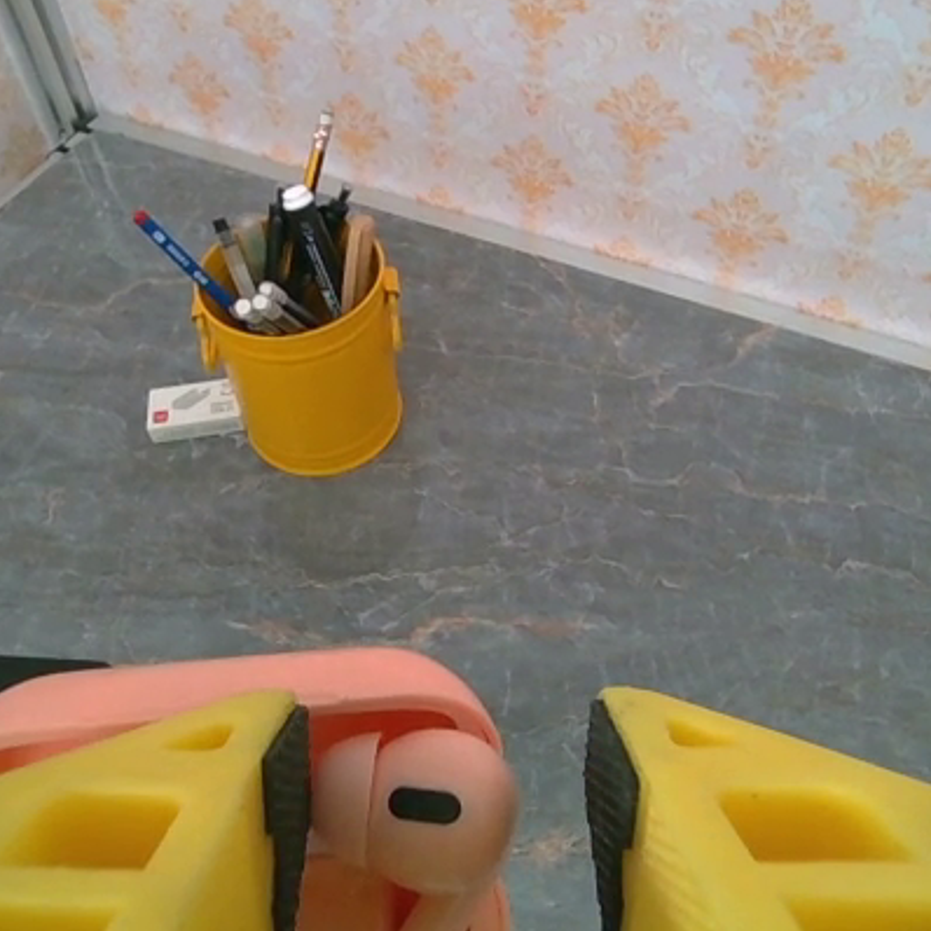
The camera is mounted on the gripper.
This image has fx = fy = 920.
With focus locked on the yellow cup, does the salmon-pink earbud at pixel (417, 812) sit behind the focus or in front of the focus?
in front of the focus
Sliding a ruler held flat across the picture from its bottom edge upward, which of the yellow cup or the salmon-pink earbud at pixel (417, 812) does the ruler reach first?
the salmon-pink earbud
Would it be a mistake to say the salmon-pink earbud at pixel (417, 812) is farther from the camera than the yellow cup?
yes
